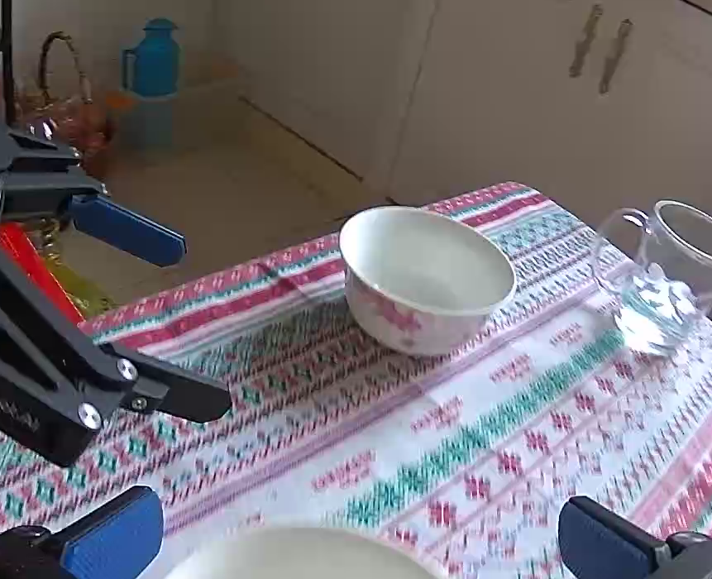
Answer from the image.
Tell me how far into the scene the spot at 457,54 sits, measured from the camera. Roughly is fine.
Around 1.18 m.
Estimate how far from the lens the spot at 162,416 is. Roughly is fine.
Around 0.31 m.
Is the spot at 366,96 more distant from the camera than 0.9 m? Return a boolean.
True
